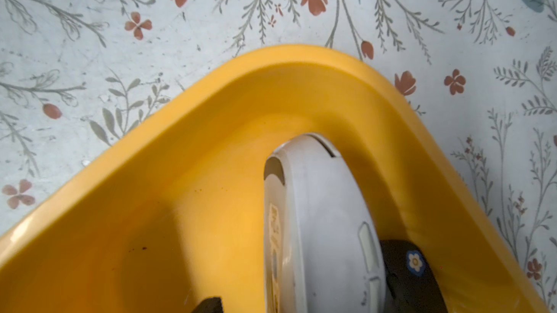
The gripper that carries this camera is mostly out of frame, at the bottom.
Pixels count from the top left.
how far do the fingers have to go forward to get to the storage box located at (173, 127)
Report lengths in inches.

0.4 inches forward.

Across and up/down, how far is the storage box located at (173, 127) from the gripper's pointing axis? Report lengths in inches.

1.6 inches left, 2.5 inches up.

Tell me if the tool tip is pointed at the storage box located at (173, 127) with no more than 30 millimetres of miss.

nope

